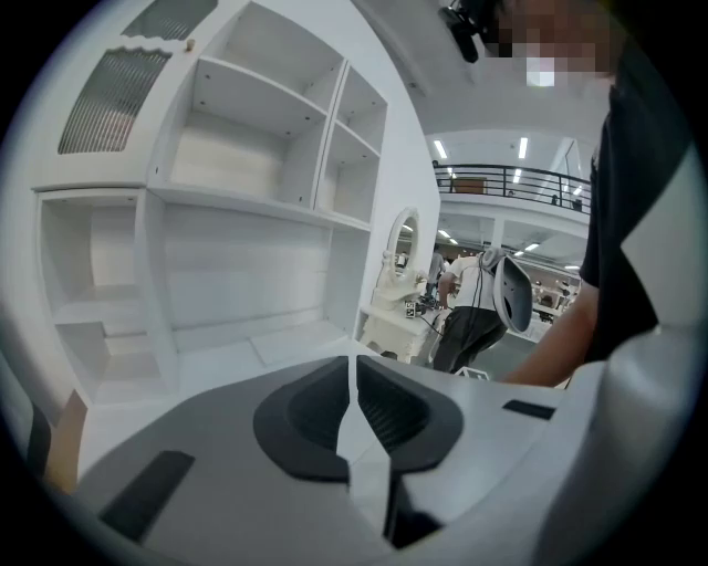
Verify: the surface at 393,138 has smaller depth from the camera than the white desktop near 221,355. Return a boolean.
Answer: False
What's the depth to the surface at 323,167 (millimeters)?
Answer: 433mm
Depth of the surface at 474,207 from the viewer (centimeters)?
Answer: 339.2cm
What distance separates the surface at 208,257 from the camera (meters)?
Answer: 0.460m
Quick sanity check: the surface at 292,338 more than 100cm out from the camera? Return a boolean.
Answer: False
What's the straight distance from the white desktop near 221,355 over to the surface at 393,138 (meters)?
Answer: 1.640m
